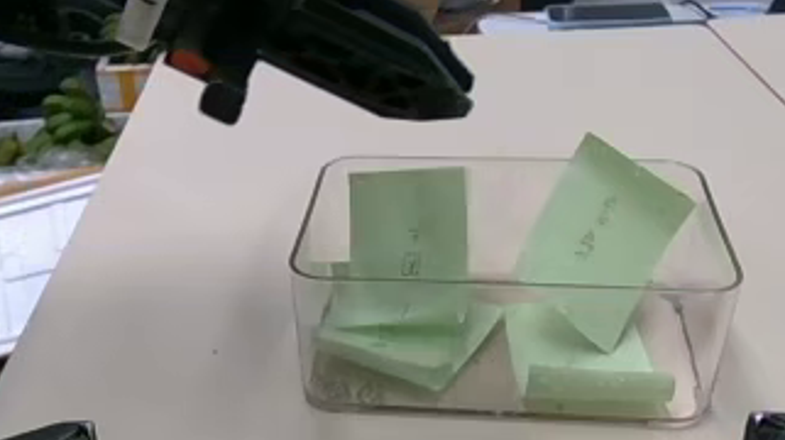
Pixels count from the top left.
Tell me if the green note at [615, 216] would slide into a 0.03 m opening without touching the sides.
no
